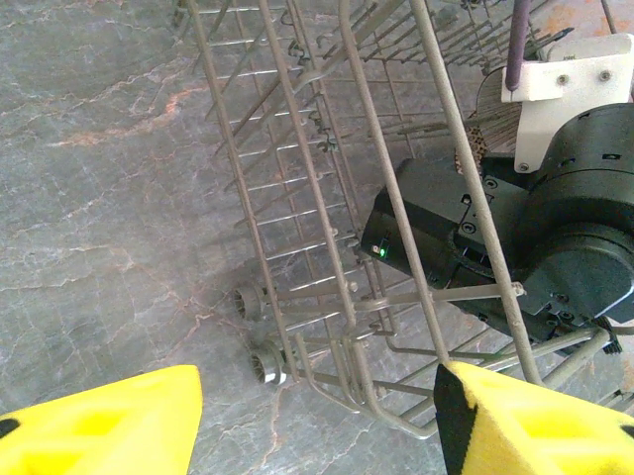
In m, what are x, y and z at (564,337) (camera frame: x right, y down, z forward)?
(0.130, 0.051, 0.199)

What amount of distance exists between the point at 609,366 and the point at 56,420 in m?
0.768

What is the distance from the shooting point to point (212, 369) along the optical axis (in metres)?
0.306

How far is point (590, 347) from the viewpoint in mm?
199

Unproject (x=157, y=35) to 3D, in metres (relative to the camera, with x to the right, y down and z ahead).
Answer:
(-0.136, -0.179, 0.339)

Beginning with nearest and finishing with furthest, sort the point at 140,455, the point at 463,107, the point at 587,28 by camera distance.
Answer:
the point at 140,455 < the point at 463,107 < the point at 587,28

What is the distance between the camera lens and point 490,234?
0.134 metres

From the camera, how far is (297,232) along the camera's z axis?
371mm

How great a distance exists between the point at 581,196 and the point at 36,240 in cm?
31.5

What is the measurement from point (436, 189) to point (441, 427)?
0.481 ft

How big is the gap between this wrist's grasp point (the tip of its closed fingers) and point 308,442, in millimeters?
279

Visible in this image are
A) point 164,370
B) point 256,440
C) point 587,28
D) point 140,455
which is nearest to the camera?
point 140,455

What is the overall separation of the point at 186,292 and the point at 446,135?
15.29 inches

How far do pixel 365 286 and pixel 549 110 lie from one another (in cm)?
22.7

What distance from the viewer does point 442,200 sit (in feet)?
0.681

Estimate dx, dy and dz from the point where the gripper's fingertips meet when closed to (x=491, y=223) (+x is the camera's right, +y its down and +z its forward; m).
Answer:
(0.061, -0.040, 0.041)

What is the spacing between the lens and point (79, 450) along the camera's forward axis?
58 mm

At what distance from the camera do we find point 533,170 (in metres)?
0.260

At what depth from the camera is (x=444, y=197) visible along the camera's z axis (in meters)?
0.209

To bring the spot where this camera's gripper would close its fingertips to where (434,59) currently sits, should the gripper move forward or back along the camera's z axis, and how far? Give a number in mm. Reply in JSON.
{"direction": "forward", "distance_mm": 42}

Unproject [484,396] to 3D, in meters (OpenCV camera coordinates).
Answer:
(0.032, 0.029, 0.072)

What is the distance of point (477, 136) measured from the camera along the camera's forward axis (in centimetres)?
37.2

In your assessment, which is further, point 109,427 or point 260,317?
point 260,317

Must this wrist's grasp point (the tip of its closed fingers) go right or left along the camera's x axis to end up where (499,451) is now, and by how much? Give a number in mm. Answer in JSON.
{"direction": "right", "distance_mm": 29}

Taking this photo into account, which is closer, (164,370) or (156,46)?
(164,370)

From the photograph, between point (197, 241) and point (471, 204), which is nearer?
point (471, 204)

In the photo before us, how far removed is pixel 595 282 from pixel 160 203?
11.29 inches
